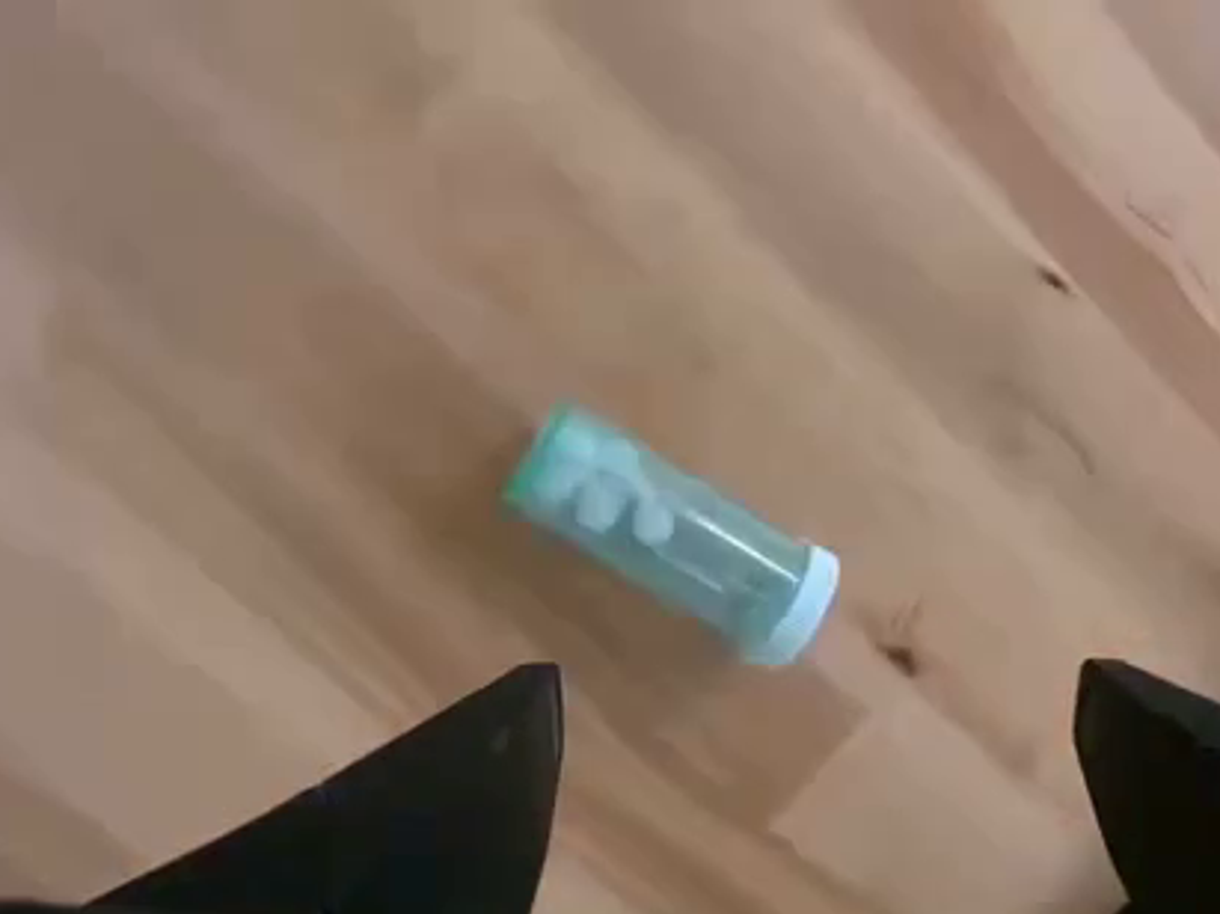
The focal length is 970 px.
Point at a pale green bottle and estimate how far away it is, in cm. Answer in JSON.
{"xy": [669, 535], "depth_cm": 17.7}
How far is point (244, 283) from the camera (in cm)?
17.2
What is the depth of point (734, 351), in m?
0.19
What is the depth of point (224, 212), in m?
0.17
